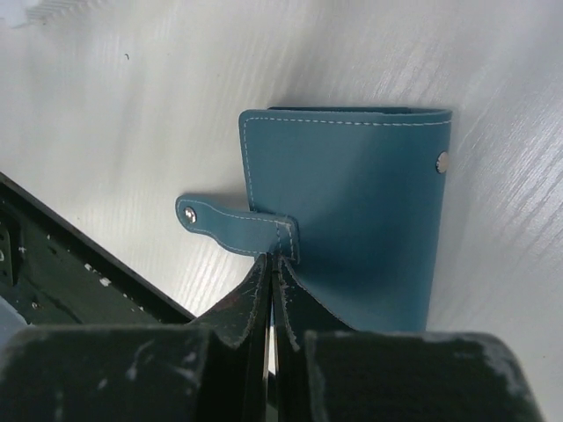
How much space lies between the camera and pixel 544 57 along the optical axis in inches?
4.06

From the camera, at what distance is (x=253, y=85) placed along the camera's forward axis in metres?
0.149

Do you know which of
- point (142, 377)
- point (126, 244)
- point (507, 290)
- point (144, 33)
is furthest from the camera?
point (126, 244)

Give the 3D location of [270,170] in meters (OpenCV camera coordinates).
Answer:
(-0.004, -0.018, 0.138)

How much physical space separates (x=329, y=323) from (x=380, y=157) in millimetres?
61

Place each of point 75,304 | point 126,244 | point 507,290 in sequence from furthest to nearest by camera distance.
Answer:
1. point 75,304
2. point 126,244
3. point 507,290

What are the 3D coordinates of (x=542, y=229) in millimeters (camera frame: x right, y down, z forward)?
(90, 5, 118)

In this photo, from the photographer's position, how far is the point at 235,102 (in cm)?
15.6

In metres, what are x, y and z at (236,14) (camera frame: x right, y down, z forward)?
(-0.019, -0.083, 0.142)

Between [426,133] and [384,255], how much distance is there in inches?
1.77

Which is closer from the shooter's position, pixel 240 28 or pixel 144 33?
pixel 240 28

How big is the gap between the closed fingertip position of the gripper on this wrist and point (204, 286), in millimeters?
74

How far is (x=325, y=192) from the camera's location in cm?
12.9

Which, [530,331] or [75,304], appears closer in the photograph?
[530,331]

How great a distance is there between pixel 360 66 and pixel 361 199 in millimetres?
50

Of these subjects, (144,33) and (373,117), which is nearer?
(373,117)

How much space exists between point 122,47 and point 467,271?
0.630 ft

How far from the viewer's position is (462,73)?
11.4 cm

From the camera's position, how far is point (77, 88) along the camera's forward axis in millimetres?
199

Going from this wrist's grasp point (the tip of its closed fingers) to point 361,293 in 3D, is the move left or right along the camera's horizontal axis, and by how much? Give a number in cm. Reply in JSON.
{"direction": "right", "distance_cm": 3.5}

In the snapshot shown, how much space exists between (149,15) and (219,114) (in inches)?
2.27

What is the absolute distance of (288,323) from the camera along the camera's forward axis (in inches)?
3.04

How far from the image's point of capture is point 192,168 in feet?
0.590

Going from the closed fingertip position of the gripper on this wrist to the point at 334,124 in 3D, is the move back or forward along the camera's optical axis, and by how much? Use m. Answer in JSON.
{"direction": "back", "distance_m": 0.031}

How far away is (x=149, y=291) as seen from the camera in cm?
23.4

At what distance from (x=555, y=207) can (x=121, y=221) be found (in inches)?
8.72

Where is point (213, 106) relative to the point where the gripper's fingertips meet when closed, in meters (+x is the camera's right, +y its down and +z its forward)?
(-0.028, -0.071, 0.013)
